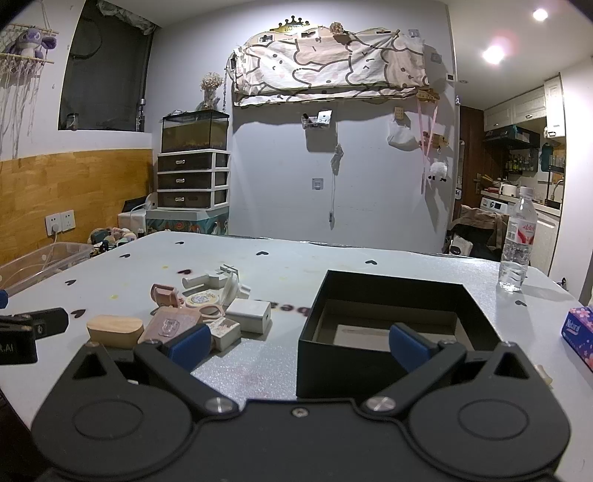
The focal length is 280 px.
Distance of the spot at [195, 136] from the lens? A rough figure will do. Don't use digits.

One hundred fifteen centimetres

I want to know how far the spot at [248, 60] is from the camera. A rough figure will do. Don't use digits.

One hundred thirteen centimetres

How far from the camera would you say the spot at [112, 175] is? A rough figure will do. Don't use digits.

One hundred fifteen centimetres

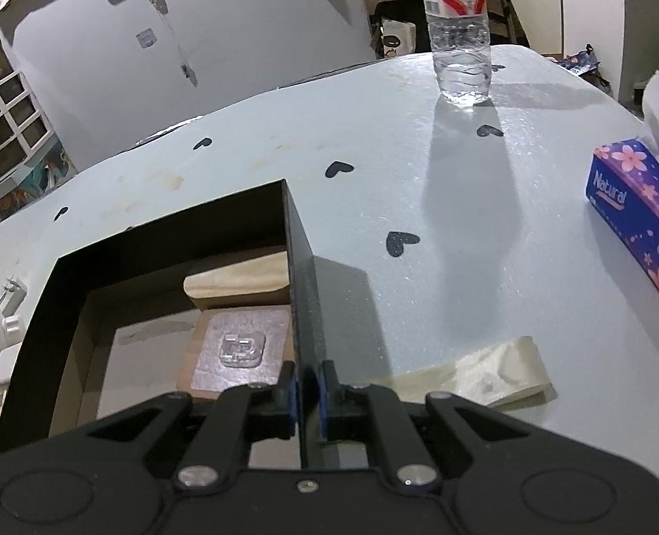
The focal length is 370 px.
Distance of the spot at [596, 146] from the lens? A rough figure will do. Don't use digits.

Twenty-eight centimetres

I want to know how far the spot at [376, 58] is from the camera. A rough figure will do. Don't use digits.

One hundred five centimetres

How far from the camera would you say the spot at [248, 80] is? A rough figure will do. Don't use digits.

One hundred four centimetres

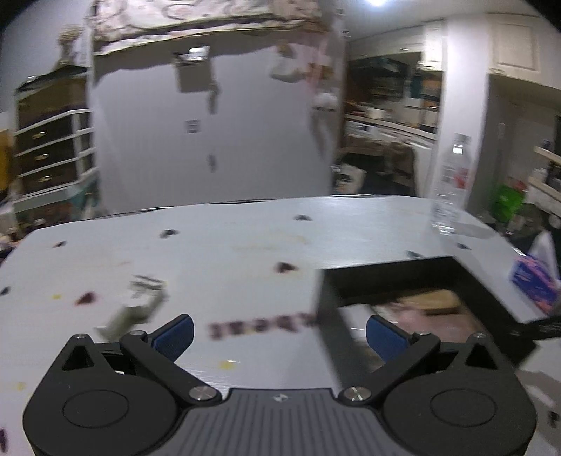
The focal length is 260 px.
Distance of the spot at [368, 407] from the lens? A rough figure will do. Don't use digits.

Five centimetres

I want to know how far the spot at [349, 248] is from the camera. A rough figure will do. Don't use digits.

Forty-two centimetres

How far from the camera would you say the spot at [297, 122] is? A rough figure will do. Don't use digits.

One hundred six centimetres

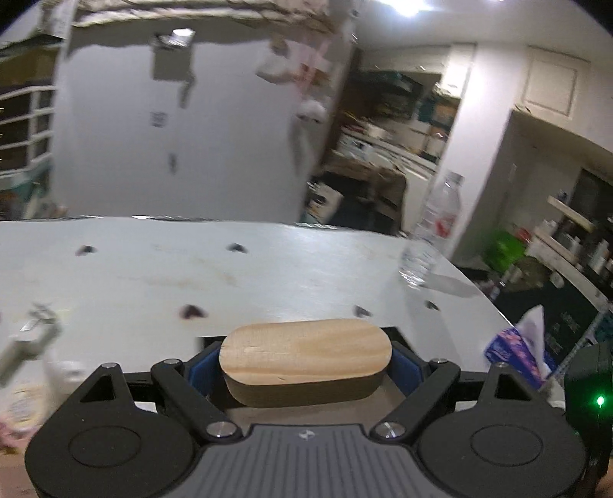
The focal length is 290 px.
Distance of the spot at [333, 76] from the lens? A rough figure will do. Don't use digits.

Ninety-two centimetres

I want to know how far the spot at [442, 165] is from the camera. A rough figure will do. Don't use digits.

One hundred seventy-one centimetres

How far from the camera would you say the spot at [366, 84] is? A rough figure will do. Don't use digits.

Two hundred sixty-seven centimetres

